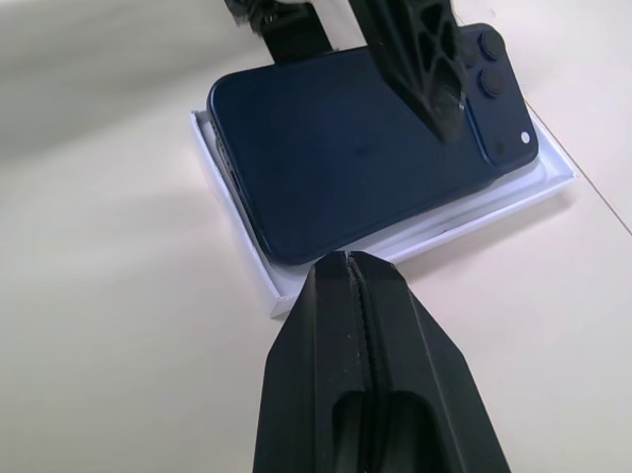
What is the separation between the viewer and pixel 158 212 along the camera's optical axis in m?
0.164

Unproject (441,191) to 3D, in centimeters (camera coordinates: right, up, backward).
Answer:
(5.4, 2.0, -18.3)

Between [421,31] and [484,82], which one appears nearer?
[421,31]

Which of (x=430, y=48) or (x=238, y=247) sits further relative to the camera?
(x=238, y=247)

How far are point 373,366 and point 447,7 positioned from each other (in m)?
0.102

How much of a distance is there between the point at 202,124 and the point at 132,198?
4.5 centimetres

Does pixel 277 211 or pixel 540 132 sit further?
pixel 540 132

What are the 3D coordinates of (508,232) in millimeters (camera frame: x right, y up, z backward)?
(89, 2, -194)

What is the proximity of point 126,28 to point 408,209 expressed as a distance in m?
0.165

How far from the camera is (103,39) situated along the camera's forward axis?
0.201m

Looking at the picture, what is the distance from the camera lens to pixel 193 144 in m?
0.180

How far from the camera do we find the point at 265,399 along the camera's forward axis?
2.49 inches

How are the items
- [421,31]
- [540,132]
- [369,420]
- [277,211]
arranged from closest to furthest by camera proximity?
1. [369,420]
2. [421,31]
3. [277,211]
4. [540,132]

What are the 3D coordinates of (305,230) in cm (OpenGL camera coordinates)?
(-0.4, 0.2, -16.0)

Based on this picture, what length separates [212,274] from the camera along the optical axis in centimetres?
15.6

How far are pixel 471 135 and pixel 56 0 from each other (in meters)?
0.215

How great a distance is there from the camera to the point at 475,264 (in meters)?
0.182

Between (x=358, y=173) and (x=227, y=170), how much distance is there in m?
0.053

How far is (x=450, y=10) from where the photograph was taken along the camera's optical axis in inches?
4.57

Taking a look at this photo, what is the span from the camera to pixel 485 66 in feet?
0.638

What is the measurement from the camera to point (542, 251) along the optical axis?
194 mm

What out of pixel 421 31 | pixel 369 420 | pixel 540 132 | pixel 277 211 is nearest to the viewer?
pixel 369 420

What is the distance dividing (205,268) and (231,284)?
0.012 metres
